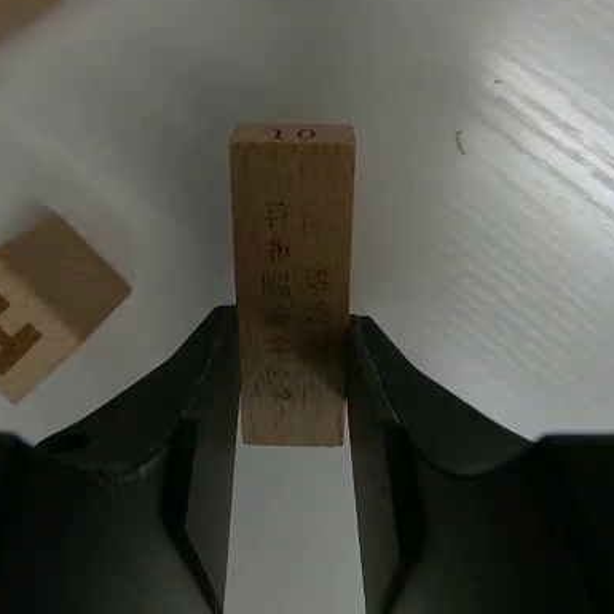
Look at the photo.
<question>Turn this photo 90° to the right: does the H-marked cube at (43, 291) end up above or below the pale block at (292, 171)?
A. below B. above</question>
<answer>B</answer>
<question>From the camera's view, which side of the pale block at (292, 171) faces away from the H-marked cube at (43, 291), left or right, so a sideways reach there won't hit the H-marked cube at (43, 291)?
A. left B. right</question>
<answer>B</answer>
<question>If the photo is revealed on screen with a downward wipe, which of the H-marked cube at (43, 291) or the pale block at (292, 171) shows up first?
A. the H-marked cube B. the pale block</question>
<answer>B</answer>
